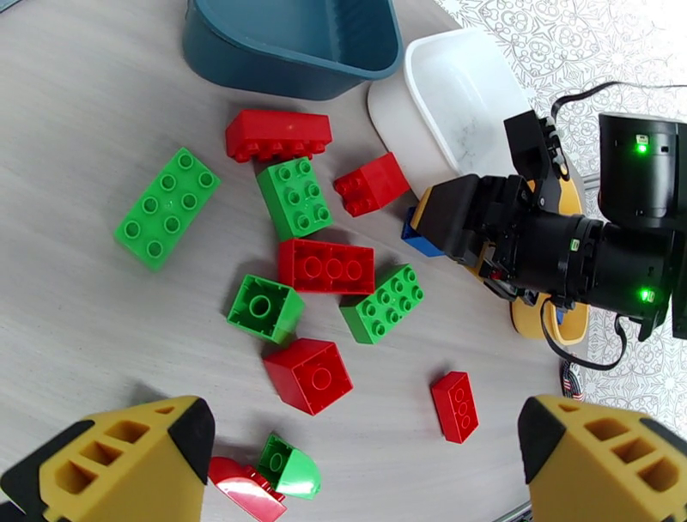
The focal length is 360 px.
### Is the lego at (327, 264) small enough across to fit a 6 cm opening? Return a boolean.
True

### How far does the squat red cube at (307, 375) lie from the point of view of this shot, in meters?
0.191 m

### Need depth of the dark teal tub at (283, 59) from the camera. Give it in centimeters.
17.4 cm

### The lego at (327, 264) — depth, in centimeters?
23.0 cm

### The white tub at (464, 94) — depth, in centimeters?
41.5 cm

